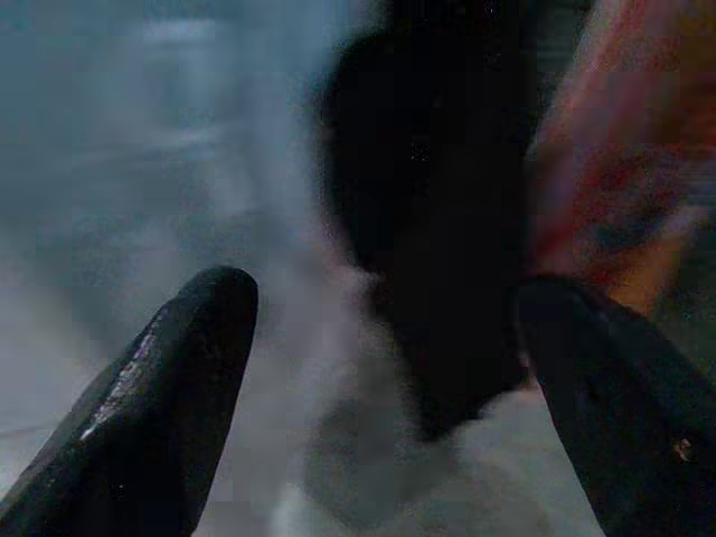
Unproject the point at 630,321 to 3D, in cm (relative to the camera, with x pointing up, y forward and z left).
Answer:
(-0.9, 7.0, -4.2)

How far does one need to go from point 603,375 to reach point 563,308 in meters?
0.016

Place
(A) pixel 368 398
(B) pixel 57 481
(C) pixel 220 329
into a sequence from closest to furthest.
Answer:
(B) pixel 57 481 < (C) pixel 220 329 < (A) pixel 368 398

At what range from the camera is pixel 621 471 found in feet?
0.216

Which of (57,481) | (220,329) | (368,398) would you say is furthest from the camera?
(368,398)

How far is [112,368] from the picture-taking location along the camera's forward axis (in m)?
0.062

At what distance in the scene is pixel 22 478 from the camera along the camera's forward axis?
53 mm

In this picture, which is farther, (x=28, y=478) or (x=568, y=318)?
(x=568, y=318)

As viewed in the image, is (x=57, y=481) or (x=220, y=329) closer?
(x=57, y=481)

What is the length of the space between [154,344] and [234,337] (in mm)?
22

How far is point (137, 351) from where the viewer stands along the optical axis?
0.210ft

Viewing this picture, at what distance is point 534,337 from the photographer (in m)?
0.094

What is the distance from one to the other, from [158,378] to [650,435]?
0.066 meters

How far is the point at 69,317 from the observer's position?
213 mm

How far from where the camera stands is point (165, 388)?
60 millimetres

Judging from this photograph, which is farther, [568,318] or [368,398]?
[368,398]

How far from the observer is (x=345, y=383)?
0.843 m

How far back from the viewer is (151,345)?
6.5 cm

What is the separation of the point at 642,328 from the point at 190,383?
68 mm

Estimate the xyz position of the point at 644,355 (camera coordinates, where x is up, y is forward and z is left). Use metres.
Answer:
(-0.013, 0.064, -0.040)

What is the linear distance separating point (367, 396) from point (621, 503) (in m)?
0.792

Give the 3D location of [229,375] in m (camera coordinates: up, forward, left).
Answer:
(-0.020, 0.084, 0.025)

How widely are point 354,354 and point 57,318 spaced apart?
0.688 meters
